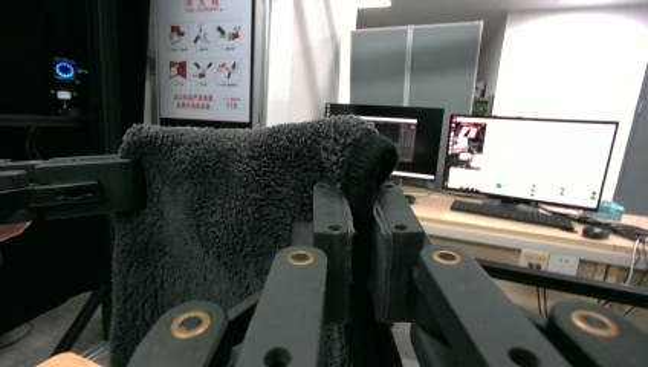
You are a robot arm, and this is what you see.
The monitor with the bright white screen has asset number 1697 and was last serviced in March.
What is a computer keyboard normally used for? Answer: It is used for typing text and commands into a computer.
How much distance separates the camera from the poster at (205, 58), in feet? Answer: approx. 4.9 feet
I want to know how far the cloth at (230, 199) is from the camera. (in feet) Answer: approx. 0.5 feet
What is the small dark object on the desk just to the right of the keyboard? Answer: It is a computer mouse.
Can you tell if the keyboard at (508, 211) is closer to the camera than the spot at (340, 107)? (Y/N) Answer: Y
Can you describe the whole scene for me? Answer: A dark grey fuzzy cloth is held up by black grippers in an indoor workspace. Behind it, two computer monitors, a keyboard and a mouse sit on a desk to the right. A sign with red Chinese text and small pictures is on the left, near a dark area with a glowing blue ring.
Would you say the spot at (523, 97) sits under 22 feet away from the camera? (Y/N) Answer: Y
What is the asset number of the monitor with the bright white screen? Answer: Its asset number is 1697.
